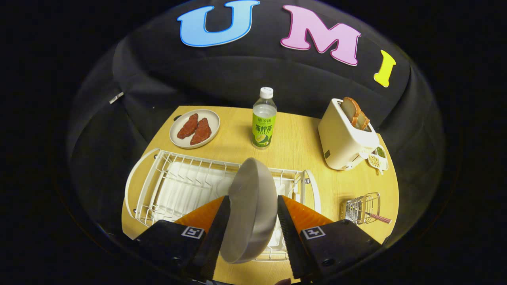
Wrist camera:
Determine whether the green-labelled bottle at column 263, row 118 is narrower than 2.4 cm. No.
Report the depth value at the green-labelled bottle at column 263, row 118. 29.5 cm.
